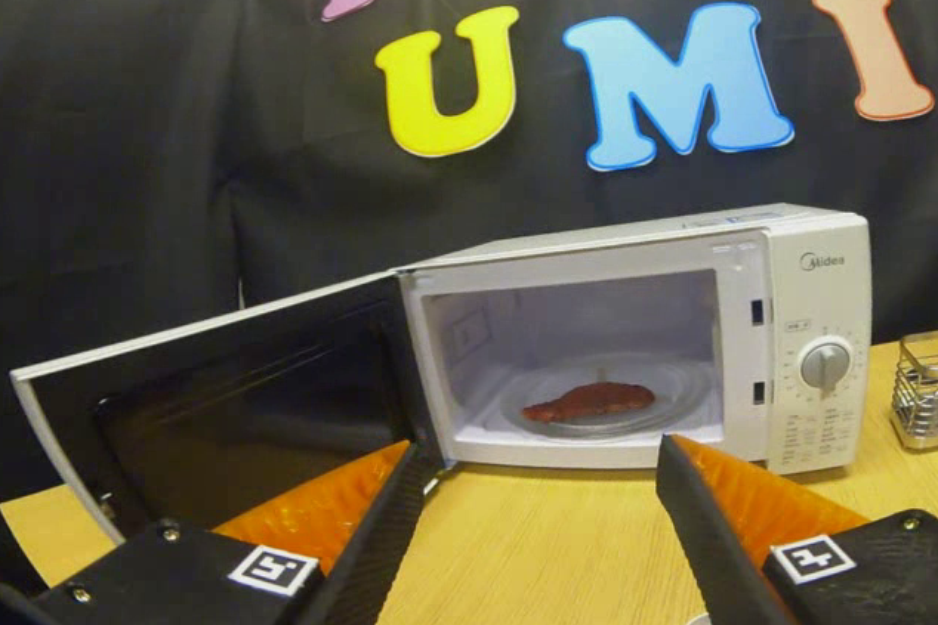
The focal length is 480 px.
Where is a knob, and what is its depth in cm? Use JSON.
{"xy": [829, 358], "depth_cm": 27.4}
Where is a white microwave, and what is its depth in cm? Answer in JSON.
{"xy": [684, 324], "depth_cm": 57.6}
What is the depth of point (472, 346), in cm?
48.8
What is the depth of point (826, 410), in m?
0.283
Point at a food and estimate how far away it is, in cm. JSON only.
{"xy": [599, 398], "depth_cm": 46.3}
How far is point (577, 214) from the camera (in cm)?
75.5
